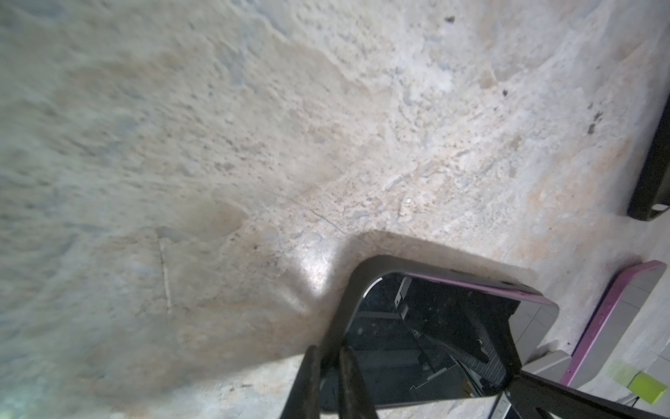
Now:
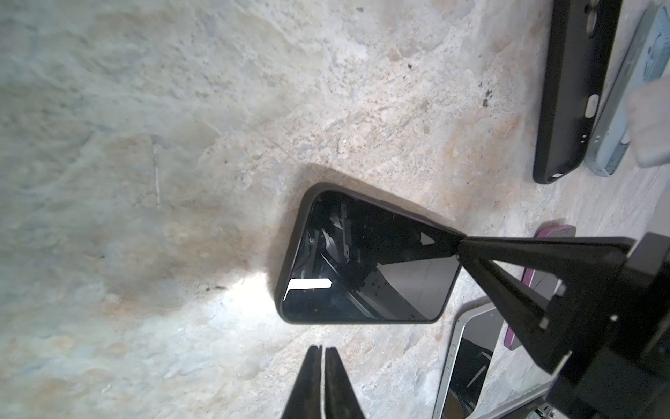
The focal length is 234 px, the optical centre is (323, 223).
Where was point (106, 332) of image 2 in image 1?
out of view
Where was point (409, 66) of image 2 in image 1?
[505, 93]
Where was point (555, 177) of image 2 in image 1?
[657, 211]
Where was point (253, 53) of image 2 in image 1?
[296, 100]
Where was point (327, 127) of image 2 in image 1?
[388, 187]
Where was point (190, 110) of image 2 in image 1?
[209, 188]
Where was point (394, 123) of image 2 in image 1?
[474, 169]
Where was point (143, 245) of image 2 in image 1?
[152, 356]
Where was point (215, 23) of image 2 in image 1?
[244, 64]
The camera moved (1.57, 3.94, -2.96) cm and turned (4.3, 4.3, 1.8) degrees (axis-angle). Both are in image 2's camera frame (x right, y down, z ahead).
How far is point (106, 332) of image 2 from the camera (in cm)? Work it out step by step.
Match in image 1: out of view, so can't triangulate
Depth by eye: about 10.0 cm
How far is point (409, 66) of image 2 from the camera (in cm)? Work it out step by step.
Match in image 1: (505, 93)
Lens distortion: small, but non-square pixels can throw off triangulation
Depth by eye: about 13.3 cm
